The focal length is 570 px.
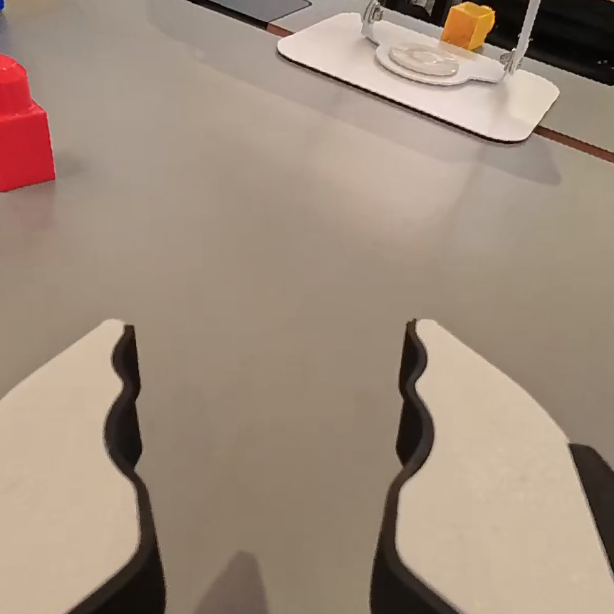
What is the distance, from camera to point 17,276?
261 mm

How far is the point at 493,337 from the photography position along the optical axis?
0.957 feet

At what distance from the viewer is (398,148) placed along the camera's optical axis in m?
0.426

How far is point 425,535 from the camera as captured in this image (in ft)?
0.239

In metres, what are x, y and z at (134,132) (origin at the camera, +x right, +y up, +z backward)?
(-0.112, 0.108, -0.377)

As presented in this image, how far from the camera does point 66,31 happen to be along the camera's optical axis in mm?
473

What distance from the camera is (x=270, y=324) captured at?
0.881 feet

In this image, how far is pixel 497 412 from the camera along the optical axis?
9.7 centimetres

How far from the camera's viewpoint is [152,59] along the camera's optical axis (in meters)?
0.464

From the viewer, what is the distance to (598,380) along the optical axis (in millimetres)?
282
